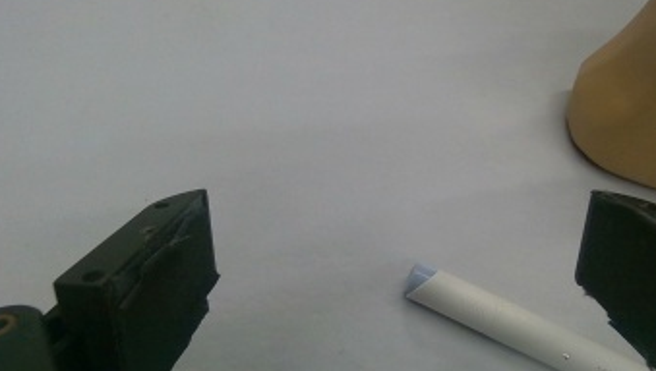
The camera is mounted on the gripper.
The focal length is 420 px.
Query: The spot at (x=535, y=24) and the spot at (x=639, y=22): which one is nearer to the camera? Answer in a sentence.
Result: Looking at the spot at (x=535, y=24) and the spot at (x=639, y=22), the camera sits closer to the spot at (x=639, y=22).
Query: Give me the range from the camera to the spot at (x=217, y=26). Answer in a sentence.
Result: The spot at (x=217, y=26) sits 20.9 centimeters from the camera.
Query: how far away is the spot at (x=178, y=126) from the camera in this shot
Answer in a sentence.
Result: The camera depth at the spot at (x=178, y=126) is 17.1 centimeters.
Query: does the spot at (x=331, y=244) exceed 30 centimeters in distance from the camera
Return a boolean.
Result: False
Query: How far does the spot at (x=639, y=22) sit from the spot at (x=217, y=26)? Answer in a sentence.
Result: Measured point to point, the spot at (x=217, y=26) and the spot at (x=639, y=22) are 18.4 centimeters apart.
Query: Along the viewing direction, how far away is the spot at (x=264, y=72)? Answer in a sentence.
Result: The camera depth at the spot at (x=264, y=72) is 19.4 centimeters.
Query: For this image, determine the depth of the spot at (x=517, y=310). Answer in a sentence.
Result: In camera coordinates, the spot at (x=517, y=310) has a depth of 12.9 centimeters.
